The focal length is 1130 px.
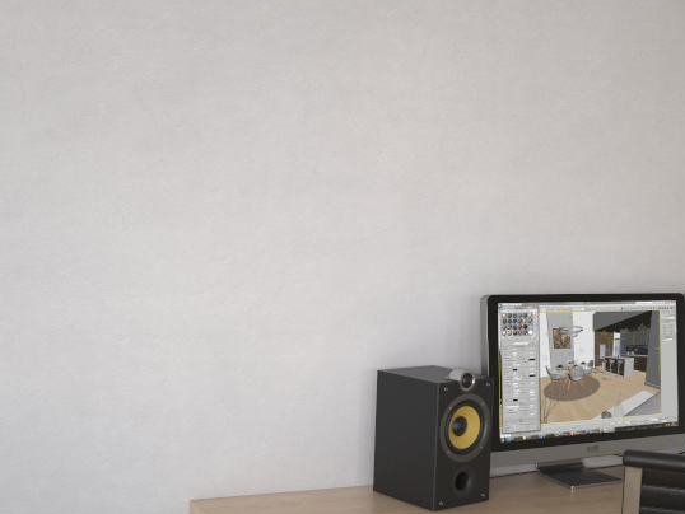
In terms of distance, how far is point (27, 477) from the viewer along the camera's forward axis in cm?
273

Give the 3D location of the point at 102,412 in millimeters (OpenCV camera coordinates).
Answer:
(-579, 379, 2784)

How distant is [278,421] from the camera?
9.69ft

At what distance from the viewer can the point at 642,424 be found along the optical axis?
3.21 metres

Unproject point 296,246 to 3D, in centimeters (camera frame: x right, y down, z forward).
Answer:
(-12, -3, 294)

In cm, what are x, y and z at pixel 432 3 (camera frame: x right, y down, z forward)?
(24, -68, 305)

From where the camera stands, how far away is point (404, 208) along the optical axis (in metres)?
3.05

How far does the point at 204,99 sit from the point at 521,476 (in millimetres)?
1372

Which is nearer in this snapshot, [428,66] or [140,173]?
[140,173]

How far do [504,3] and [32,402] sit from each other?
5.35ft

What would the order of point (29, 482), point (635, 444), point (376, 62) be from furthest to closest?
point (635, 444) → point (376, 62) → point (29, 482)

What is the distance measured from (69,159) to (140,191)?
0.59ft

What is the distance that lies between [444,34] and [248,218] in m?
0.74

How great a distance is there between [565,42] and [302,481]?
4.71 ft

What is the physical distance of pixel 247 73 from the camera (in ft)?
9.42

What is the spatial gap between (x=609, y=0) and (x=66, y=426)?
75.1 inches

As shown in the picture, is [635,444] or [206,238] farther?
[635,444]

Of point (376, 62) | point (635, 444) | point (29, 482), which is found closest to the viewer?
point (29, 482)

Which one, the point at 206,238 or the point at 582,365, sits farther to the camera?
the point at 582,365

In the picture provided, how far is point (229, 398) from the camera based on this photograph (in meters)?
2.90

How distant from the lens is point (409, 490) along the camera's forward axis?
287 cm

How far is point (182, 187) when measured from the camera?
2825 mm

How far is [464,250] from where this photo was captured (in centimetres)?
313
